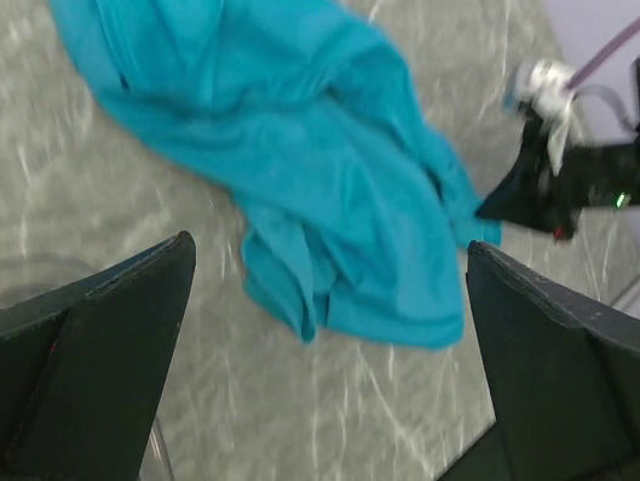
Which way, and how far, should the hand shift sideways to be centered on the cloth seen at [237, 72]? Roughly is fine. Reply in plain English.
The arm's lateral step to align the jaws with the cloth seen at [237, 72] is 0.09 m left.
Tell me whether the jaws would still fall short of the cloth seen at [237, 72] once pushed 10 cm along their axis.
yes
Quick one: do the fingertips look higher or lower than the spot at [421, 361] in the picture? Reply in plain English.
In the picture, the fingertips appear higher than the spot at [421, 361].
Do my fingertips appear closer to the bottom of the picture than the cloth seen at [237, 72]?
Yes.
